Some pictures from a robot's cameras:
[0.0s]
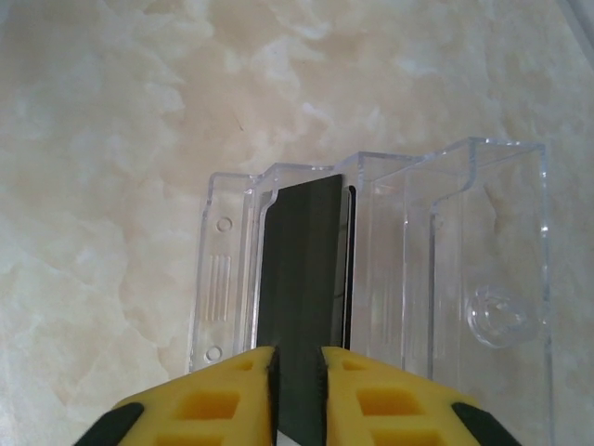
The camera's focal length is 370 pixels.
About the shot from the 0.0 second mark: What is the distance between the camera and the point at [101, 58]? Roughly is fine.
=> approx. 18 cm
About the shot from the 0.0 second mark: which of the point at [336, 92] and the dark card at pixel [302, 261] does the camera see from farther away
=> the point at [336, 92]
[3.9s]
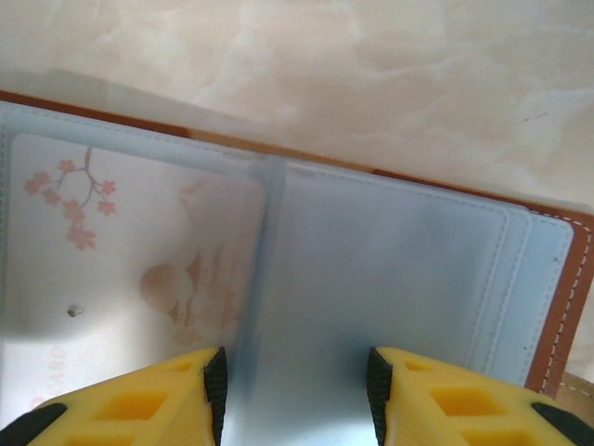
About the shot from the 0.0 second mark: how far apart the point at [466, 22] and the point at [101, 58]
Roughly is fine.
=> approx. 21 cm
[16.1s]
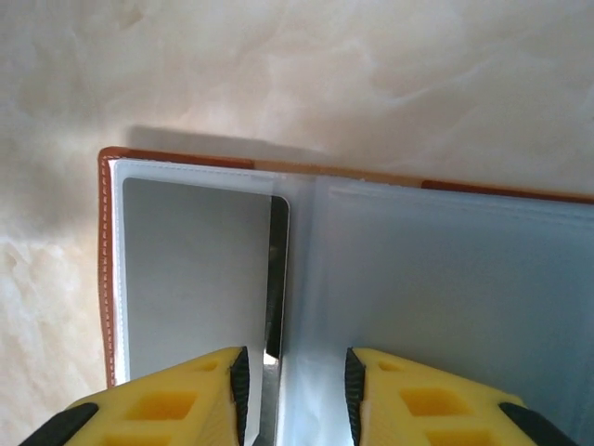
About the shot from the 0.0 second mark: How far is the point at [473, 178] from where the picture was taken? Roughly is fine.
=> approx. 21 cm
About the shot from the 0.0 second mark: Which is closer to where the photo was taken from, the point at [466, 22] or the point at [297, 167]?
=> the point at [297, 167]
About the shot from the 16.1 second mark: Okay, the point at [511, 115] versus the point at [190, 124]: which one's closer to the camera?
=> the point at [511, 115]
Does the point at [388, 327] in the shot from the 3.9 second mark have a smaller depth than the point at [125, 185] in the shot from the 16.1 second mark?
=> yes
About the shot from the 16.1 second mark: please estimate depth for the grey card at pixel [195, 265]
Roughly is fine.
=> approx. 11 cm
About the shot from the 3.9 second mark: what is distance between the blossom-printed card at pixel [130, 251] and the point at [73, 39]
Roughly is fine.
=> approx. 5 cm
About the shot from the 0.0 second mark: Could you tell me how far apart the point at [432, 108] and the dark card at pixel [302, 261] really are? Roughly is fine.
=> approx. 14 cm
